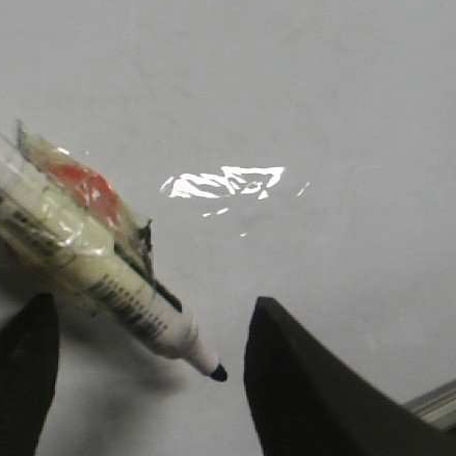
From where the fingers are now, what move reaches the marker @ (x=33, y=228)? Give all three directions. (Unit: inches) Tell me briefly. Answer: Estimate: 0.9 in left, 1.1 in up and 0.2 in back.
